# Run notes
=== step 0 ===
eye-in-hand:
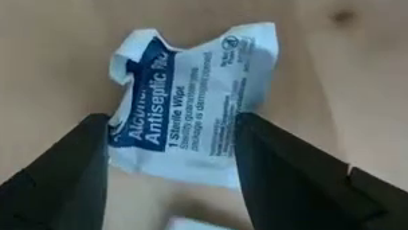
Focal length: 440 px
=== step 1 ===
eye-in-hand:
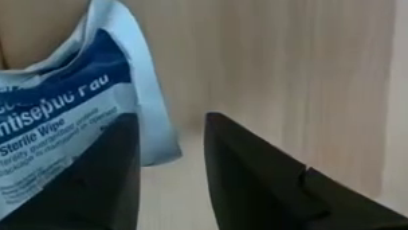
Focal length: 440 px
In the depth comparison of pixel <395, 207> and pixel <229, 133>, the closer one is pixel <229, 133>.
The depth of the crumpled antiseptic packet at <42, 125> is 9.7 cm.
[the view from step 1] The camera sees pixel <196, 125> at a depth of 11.4 cm.
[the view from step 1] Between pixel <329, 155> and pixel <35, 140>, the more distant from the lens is pixel <329, 155>.
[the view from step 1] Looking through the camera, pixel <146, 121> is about 10.8 cm away.
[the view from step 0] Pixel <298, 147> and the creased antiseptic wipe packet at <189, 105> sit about 2.8 cm from each other.
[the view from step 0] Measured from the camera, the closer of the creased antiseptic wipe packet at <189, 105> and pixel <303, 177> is pixel <303, 177>.
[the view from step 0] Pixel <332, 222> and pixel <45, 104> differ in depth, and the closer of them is pixel <332, 222>.
